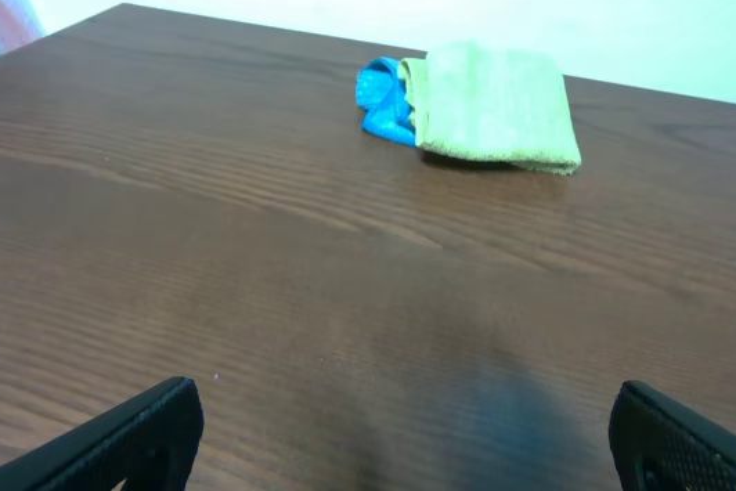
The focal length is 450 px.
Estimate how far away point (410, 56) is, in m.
0.572
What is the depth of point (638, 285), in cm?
31.4
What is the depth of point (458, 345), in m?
0.269
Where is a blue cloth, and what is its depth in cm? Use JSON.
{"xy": [381, 101], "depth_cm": 42.4}
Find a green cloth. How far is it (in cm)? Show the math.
Position in the image: (486, 97)
Endpoints: (407, 91), (568, 116)
Size in pixels = √((568 - 407)² + (116 - 91)²) = 163 px
Actual size ≈ 14.2 cm
Depth = focal length × actual size / size in pixels = 450 × 14.2 / 163 = 39.2 cm
